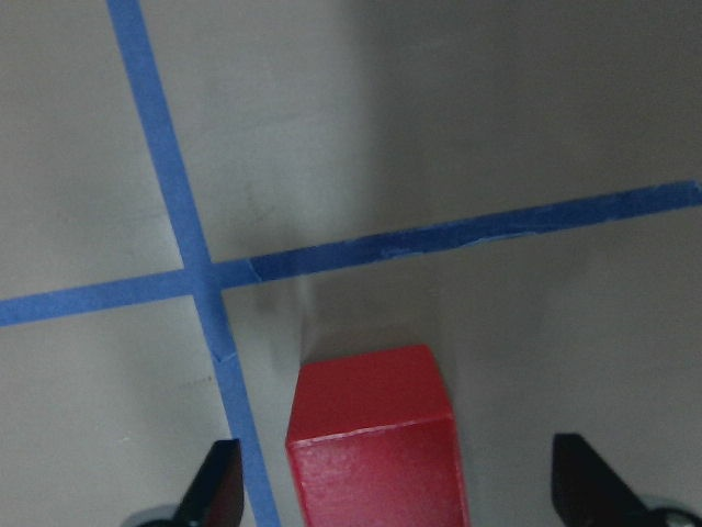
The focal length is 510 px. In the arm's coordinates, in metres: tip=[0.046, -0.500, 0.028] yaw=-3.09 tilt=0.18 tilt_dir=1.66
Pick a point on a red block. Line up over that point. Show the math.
Red block: at (374, 456)
Spot straight below the gripper: (393, 447)
Offset right in the picture ~ -0.006 m
Offset up in the picture ~ 0.010 m
Picture right, in the arm's axes = (cos(yaw), sin(yaw)) = (cos(-3.09), sin(-3.09)) = (-0.999, -0.052)
Picture up, in the arm's axes = (-sin(yaw), cos(yaw)) = (0.052, -0.999)
Move = offset right * picture right + offset up * picture up = -0.006 * (-0.999, -0.052) + 0.010 * (0.052, -0.999) = (0.007, -0.010) m
Target = tip + move = (0.046, -0.500) + (0.007, -0.010) = (0.053, -0.510) m
Length of the move = sqrt(0.007**2 + (-0.010)**2) = 0.012 m
Lined up before the move (within 0.02 m)? 0.012 < 0.02, so yes
